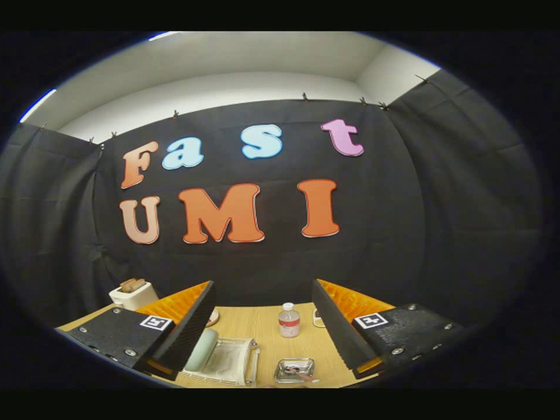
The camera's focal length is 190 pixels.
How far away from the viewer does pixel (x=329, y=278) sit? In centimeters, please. About 76.3 cm.
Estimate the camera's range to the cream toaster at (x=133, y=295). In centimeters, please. The depth is 48.4 cm.
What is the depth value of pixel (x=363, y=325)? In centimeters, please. Approximately 6.8 cm.
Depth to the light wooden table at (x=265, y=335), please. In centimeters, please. Approximately 50.2 cm.
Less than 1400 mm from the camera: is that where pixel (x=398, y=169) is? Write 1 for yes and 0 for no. 1
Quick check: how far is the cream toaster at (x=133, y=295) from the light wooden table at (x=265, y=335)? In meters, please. About 0.511 m, straight-line.
